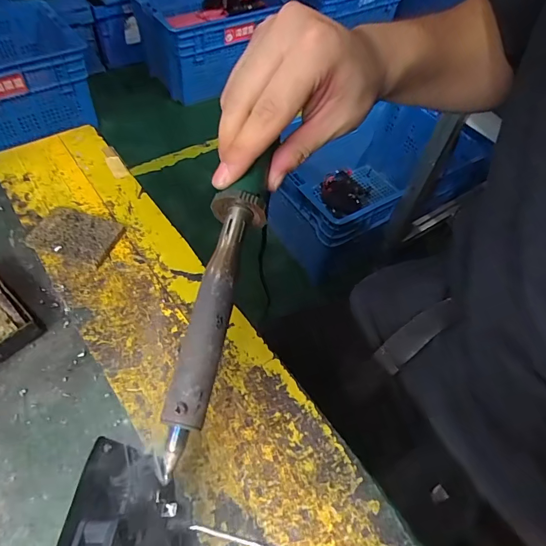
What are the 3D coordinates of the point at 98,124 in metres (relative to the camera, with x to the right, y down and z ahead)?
(-0.629, -0.538, 1.428)

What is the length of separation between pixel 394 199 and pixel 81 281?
2.755 feet

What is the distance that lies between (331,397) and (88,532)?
10.02 inches

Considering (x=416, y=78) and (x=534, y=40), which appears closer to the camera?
(x=534, y=40)

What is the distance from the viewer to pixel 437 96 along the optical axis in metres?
0.329

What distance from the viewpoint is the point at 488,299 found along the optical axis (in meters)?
0.256

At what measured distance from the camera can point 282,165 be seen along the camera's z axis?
246mm

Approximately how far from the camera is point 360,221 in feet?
3.127

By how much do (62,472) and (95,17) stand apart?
1.757m

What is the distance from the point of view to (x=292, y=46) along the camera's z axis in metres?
0.215

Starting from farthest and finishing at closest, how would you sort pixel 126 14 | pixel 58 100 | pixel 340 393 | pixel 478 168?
1. pixel 126 14
2. pixel 58 100
3. pixel 478 168
4. pixel 340 393

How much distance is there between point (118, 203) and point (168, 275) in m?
0.083

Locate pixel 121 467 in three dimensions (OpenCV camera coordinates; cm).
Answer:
(-6.6, 8.5, 17.2)

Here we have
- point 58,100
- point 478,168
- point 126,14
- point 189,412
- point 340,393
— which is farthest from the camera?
point 126,14

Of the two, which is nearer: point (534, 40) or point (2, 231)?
point (534, 40)

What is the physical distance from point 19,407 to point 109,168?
0.203 metres

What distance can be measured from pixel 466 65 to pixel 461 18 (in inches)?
1.75

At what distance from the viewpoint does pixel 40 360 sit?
23.9 cm

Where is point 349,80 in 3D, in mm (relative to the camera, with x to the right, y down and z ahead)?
(45, -112, 230)

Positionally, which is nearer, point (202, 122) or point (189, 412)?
point (189, 412)

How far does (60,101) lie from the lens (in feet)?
4.214

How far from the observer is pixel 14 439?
212mm

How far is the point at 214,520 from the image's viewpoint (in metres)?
0.198
